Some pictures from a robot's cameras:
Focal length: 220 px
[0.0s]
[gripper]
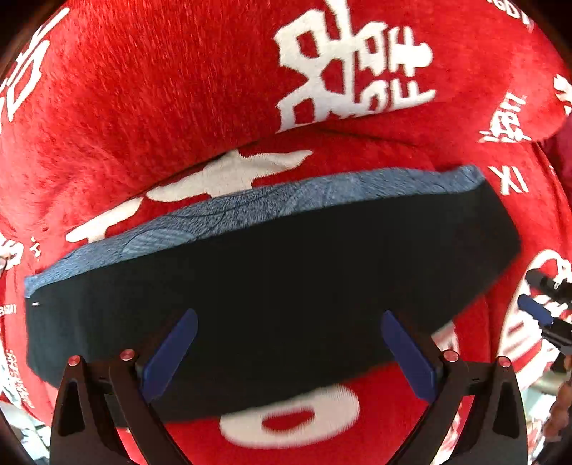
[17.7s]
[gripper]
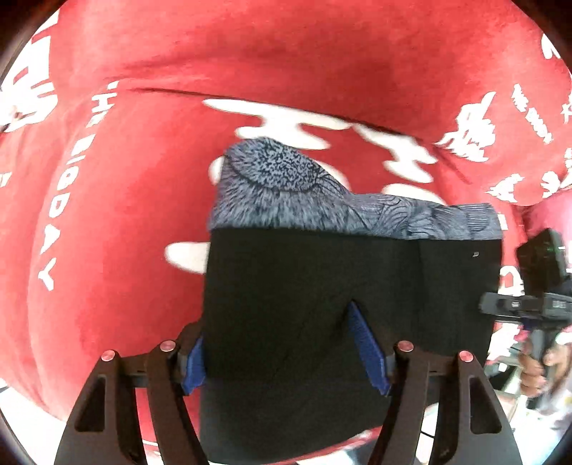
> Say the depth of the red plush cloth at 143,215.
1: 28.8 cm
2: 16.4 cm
2: 16.4 cm
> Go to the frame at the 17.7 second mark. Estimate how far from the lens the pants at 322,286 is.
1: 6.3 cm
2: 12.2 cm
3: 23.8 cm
2: 12.2 cm
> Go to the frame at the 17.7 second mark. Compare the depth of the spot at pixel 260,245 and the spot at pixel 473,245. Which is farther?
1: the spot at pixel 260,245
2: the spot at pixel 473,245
2: the spot at pixel 473,245
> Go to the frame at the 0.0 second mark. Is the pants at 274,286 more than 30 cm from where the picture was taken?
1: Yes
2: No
2: No
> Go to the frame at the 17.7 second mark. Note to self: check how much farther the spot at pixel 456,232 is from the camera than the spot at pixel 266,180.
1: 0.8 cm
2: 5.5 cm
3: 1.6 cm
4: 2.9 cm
2: 5.5 cm
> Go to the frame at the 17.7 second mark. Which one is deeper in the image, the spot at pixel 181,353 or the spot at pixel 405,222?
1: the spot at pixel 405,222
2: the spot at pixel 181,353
1: the spot at pixel 405,222
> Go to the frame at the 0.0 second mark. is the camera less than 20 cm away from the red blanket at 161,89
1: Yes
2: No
1: Yes
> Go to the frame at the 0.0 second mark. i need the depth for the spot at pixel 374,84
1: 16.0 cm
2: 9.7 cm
1: 16.0 cm
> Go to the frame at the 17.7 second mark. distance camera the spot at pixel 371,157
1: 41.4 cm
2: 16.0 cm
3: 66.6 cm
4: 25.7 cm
4: 25.7 cm
